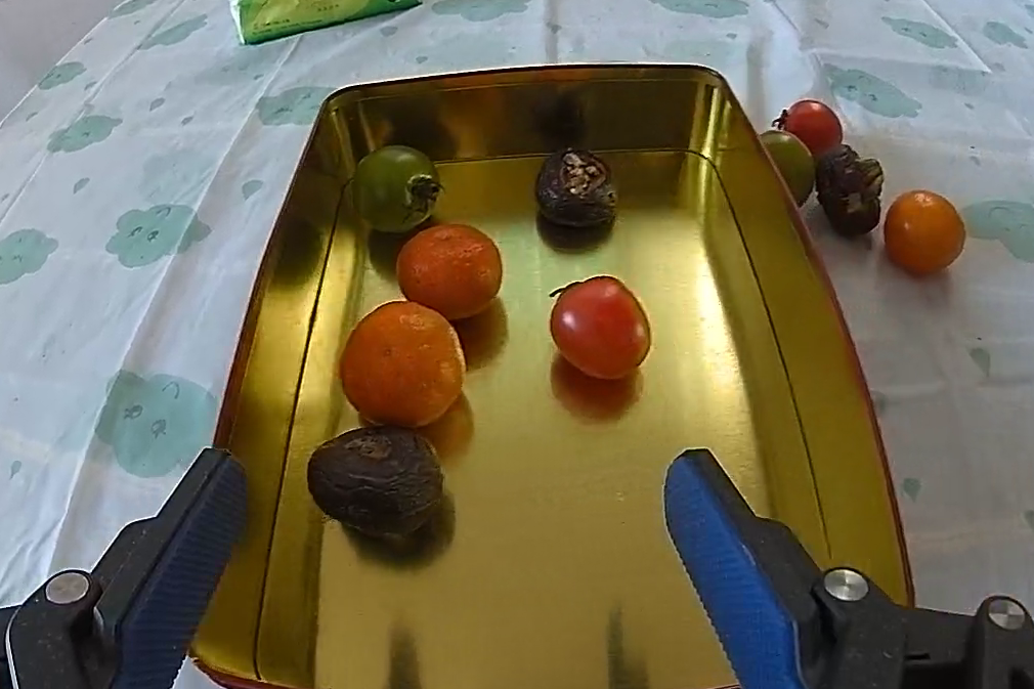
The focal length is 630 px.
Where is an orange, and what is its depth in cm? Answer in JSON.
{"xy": [400, 361], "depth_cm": 19.0}
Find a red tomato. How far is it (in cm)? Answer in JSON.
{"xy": [600, 325], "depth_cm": 19.6}
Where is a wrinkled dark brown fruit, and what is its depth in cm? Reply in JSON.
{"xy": [378, 481], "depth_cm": 16.4}
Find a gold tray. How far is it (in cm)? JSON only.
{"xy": [549, 597], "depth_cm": 16.6}
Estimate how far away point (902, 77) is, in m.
0.318
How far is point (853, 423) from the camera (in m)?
0.146
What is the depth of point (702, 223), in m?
0.255
